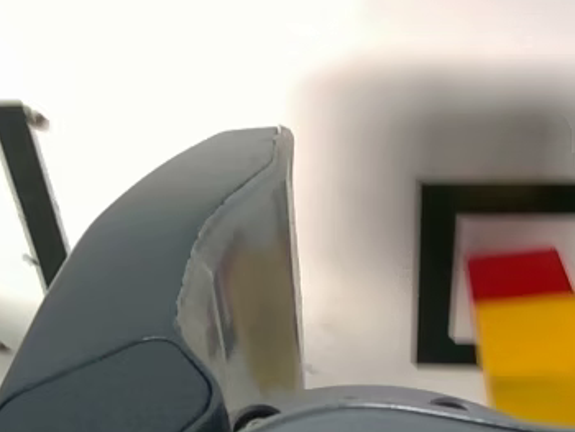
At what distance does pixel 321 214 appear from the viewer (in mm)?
291

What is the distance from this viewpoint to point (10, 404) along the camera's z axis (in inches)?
2.78

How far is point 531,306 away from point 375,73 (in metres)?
0.11

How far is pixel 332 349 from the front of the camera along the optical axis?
1.082 feet

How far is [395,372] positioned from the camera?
33.3 centimetres

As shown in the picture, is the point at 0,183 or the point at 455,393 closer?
the point at 0,183

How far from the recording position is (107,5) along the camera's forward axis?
0.834 ft

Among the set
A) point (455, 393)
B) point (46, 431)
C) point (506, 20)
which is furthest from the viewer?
point (455, 393)

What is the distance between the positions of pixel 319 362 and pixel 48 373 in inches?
10.72

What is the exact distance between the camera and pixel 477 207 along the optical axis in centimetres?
27.8

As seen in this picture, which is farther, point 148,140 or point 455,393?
point 455,393

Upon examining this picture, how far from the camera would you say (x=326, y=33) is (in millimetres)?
248

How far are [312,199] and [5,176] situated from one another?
0.15 meters

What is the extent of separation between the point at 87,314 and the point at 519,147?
0.726 ft

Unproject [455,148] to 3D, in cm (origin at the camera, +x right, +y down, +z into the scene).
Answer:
(7.0, -2.8, 26.6)

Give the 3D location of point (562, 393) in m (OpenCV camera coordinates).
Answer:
(0.096, 0.062, 0.226)

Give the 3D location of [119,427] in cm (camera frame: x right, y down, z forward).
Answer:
(-1.7, 2.2, 6.6)

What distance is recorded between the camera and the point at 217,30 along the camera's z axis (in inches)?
9.98

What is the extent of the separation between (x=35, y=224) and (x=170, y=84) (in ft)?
0.35

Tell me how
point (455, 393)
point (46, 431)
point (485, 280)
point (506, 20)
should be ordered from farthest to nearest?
point (455, 393)
point (485, 280)
point (506, 20)
point (46, 431)

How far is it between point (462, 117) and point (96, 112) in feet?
0.51

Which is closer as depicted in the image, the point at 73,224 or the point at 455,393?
the point at 73,224

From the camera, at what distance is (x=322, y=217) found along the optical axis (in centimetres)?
29.1
